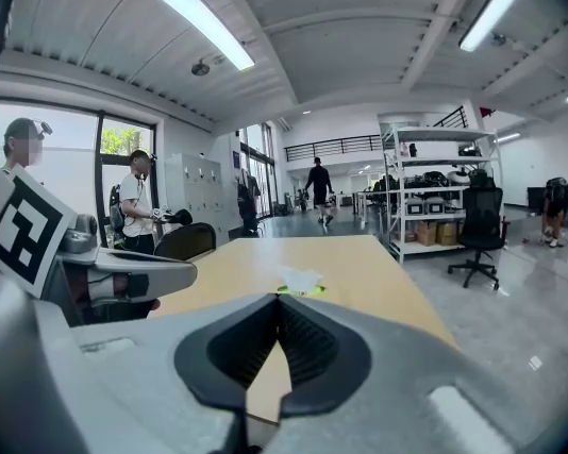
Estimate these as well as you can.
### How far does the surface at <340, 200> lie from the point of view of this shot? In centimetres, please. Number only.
531.8

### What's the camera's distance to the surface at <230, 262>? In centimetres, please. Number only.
76.9

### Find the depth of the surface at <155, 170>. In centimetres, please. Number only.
202.3

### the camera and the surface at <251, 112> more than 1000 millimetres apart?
yes

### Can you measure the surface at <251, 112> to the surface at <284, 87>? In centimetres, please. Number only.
78.5

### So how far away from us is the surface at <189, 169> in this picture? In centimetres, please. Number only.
195.5

